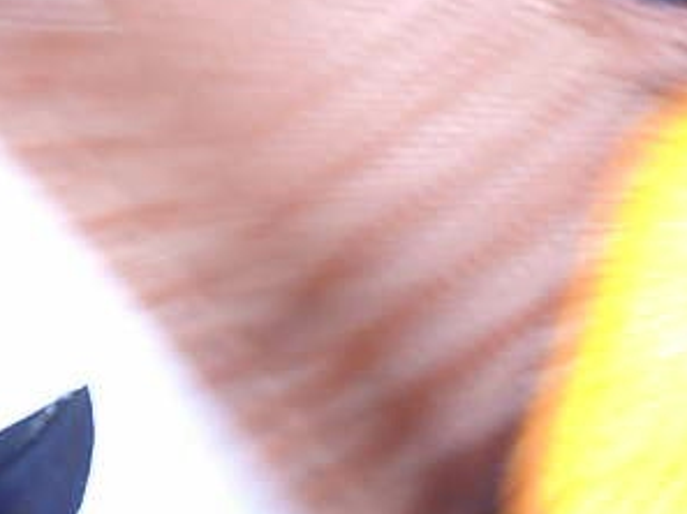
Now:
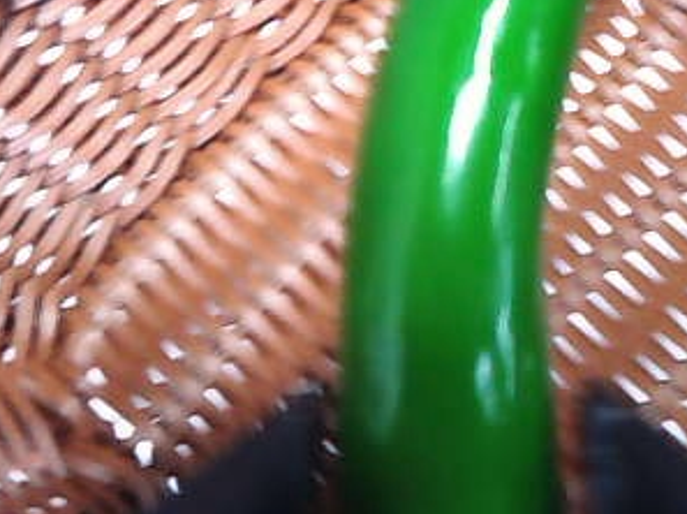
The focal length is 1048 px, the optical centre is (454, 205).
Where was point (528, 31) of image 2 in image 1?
out of view
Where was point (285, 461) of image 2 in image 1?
on the gripper
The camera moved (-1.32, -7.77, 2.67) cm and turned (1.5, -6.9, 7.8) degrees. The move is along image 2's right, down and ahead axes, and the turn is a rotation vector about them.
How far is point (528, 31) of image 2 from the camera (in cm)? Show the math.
Same point in image 1: out of view, so can't triangulate
Estimated depth ≈ 10.6 cm
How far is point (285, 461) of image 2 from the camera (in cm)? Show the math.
Same point in image 1: it moves with the camera, so can't triangulate
Estimated depth ≈ 10.6 cm
